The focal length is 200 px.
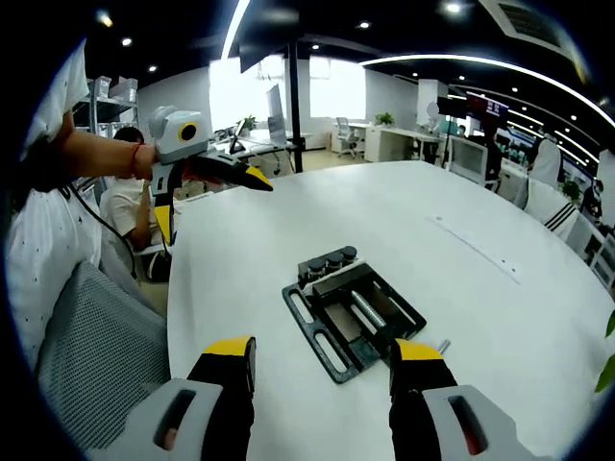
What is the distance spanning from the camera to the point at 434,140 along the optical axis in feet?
9.248

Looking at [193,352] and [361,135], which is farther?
[361,135]

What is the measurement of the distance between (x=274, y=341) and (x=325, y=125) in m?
4.729

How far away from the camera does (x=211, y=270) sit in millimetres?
322

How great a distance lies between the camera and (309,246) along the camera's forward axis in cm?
37.3

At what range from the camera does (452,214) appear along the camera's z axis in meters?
0.475

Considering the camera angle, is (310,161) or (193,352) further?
(310,161)

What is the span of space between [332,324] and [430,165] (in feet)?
3.457

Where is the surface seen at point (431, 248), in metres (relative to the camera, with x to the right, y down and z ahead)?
(0.228, 0.010, 0.359)

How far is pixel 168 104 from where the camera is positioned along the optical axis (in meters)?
2.454

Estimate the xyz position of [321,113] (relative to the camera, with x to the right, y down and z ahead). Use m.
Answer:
(0.110, -2.858, 3.868)

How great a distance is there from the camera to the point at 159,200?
0.184 meters

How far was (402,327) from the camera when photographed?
0.610 feet

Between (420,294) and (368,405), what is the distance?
17.8 cm

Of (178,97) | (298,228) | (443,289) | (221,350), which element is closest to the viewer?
(221,350)

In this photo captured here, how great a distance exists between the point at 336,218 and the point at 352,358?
0.318 meters

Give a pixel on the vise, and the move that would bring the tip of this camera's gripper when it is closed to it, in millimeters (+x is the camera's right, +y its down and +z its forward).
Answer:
(351, 308), offset (37, 15, 104)

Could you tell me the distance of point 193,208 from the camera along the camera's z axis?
53.4cm
